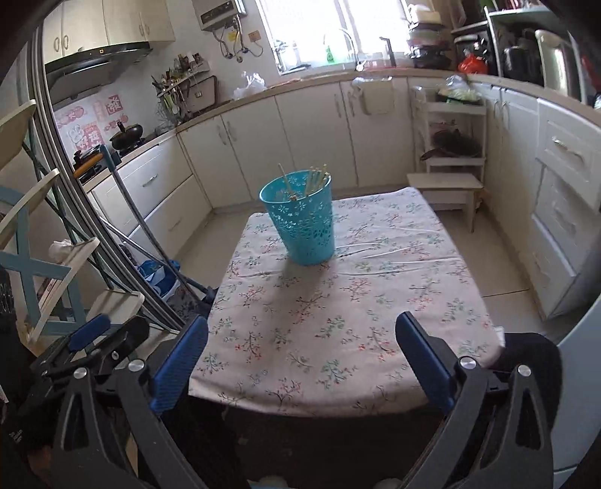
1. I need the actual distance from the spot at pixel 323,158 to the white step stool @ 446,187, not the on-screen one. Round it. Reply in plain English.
About 0.75 m, straight-line.
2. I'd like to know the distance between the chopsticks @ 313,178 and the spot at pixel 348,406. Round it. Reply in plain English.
About 0.40 m.
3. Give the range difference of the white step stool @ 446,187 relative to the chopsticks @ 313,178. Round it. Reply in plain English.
by 0.43 m
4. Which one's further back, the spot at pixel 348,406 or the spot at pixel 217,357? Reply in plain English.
The spot at pixel 217,357 sits farther back.
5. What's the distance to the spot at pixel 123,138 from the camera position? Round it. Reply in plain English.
It's 1.06 m away.
